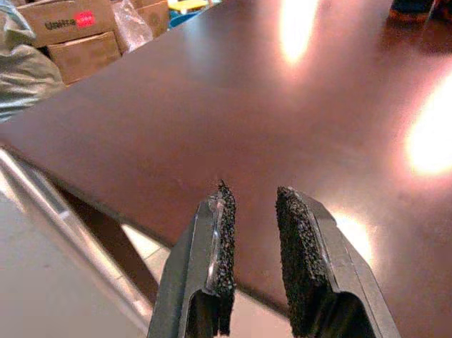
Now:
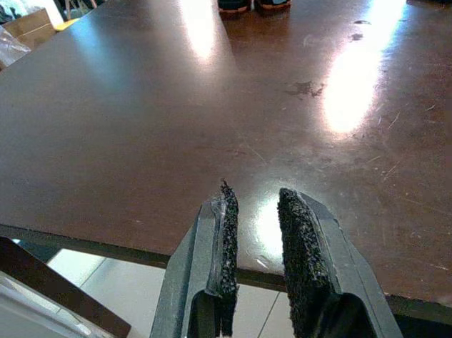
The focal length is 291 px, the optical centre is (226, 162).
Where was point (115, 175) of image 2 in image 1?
hidden
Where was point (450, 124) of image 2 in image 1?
out of view
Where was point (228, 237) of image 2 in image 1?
on the gripper
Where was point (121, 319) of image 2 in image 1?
hidden
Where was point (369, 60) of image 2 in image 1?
out of view
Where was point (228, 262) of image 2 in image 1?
on the gripper
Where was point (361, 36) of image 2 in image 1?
out of view
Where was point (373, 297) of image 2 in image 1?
on the gripper
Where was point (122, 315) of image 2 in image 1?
hidden
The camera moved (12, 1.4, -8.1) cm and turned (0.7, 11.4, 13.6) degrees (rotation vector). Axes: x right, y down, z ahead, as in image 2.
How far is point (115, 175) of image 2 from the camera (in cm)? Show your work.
Match in image 1: hidden, so can't triangulate
Depth ≈ 25.1 cm
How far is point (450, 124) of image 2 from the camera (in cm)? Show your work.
Match in image 1: out of view, so can't triangulate
Depth ≈ 24.6 cm
